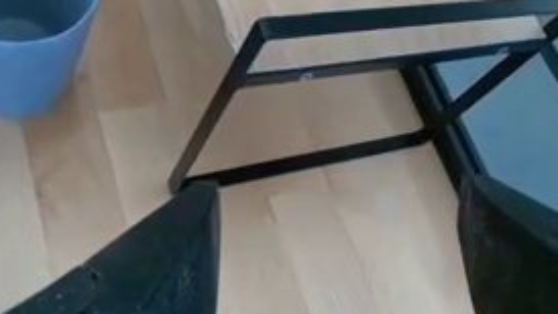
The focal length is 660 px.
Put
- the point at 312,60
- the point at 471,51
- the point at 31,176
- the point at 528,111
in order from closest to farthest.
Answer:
the point at 312,60 → the point at 471,51 → the point at 31,176 → the point at 528,111

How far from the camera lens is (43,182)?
15.51 inches

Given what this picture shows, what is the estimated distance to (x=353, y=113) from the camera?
49.6 centimetres

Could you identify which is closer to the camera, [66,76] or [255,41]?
[255,41]

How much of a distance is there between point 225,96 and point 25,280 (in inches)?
6.15

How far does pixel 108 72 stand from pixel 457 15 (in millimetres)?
232

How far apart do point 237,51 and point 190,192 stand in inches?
7.70

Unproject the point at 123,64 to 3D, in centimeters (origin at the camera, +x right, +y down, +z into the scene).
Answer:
(-10.5, -6.3, 44.5)

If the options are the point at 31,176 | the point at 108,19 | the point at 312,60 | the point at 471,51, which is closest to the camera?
the point at 312,60

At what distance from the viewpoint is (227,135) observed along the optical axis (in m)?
0.451

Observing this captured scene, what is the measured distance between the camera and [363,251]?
0.453 meters

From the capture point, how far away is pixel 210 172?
0.435 meters

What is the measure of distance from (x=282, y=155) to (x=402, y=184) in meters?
0.093

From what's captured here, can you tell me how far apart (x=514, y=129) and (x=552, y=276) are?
1853mm

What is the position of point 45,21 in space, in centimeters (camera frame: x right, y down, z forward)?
(-14.7, -8.5, 41.0)

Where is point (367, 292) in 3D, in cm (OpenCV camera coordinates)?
(5.7, 8.7, 44.1)

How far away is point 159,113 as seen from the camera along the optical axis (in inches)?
17.31

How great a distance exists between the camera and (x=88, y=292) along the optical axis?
69mm

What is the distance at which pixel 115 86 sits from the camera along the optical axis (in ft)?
1.429

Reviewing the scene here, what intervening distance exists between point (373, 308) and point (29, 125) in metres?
0.245

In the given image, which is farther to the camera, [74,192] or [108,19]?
[108,19]

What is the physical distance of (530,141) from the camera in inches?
71.91

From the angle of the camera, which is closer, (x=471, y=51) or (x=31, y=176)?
(x=471, y=51)
